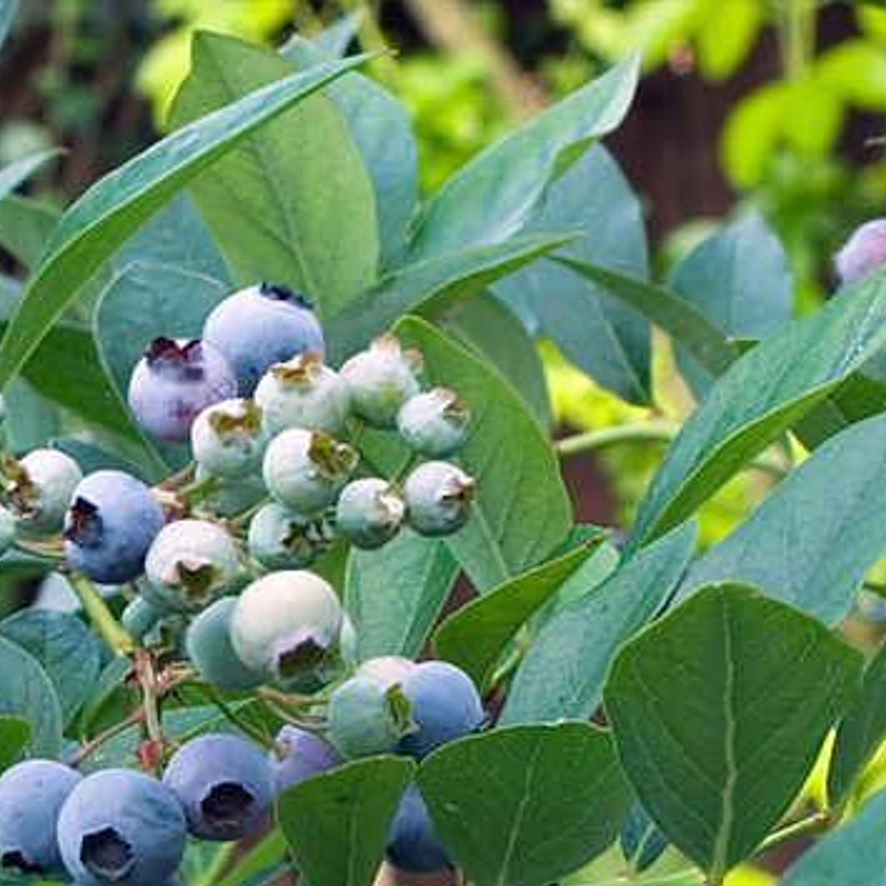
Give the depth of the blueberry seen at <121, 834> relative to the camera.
It's roughly 40.2 cm from the lens.

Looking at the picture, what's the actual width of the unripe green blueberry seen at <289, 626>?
That'd be about 1.2 cm.

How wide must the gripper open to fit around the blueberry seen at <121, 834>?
Around 1.5 cm across.

